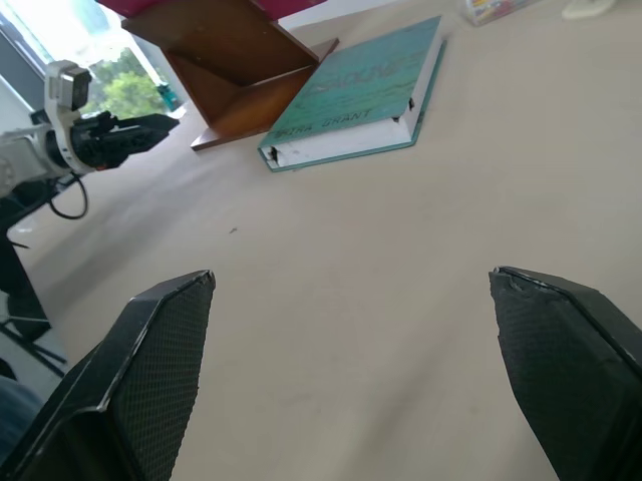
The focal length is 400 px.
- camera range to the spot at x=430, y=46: 16.4 in
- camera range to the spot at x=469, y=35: 18.6 in
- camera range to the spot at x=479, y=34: 18.2 in
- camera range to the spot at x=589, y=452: 2.5 in
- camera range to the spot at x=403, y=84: 14.6 in
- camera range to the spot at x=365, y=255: 10.8 in
